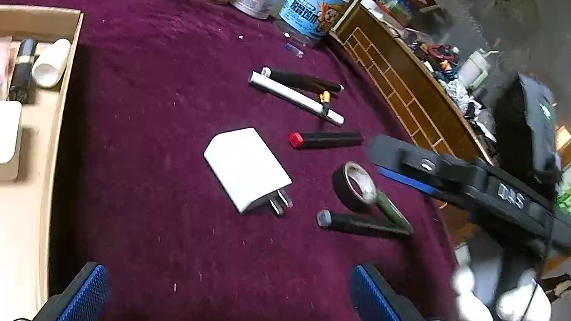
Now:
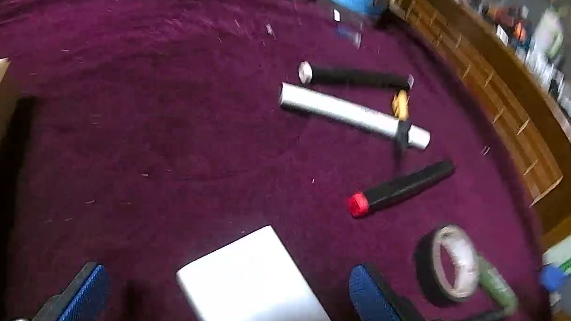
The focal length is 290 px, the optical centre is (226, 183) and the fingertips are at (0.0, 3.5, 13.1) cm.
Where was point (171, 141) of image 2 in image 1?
[186, 89]
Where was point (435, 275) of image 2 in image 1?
[348, 185]
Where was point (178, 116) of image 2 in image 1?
[189, 76]
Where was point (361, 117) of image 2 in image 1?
[299, 99]
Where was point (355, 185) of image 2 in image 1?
[294, 131]
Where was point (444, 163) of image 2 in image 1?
[354, 134]
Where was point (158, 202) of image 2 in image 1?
[182, 117]
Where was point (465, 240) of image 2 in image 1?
[366, 176]
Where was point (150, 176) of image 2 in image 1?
[176, 103]
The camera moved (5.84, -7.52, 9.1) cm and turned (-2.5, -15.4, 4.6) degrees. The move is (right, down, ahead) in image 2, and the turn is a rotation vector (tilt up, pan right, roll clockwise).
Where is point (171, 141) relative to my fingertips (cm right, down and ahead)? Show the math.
In image 1: (186, 89)
Lens distortion: small
Corrected for the turn = (186, 89) rotated by (2.5, 15.4, -4.6) degrees = (256, 76)
Parallax in x = 256 - 171 = 85 px
Pixels from centre = 256 - 226 = 30 px
Depth = (focal length * move right - pixels from centre * move ahead) / parallax = (290 * 5.84 - 30 * 9.1) / 85 = (1693.6 - 273) / 85 = 1420.6 / 85 = 16.7 cm
Right of the camera ~ -3.3 cm
Down from the camera ~ -2.5 cm
From the fingertips = (right, down, depth) - fingertips = (-3.3, -2.5, 16.7) - (0.0, 3.5, 13.1) = (-3.3, -6.0, 3.6) cm
Between the fingers? no
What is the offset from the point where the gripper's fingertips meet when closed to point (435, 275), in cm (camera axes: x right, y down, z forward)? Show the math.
In image 1: (348, 185)
Lens distortion: too large to triangulate
Depth by eye ~ 13.6 cm
Right of the camera ~ 12.7 cm
Down from the camera ~ 5.7 cm
From the fingertips = (right, down, depth) - fingertips = (12.7, 5.7, 13.6) - (0.0, 3.5, 13.1) = (12.7, 2.2, 0.5) cm
Between the fingers? no
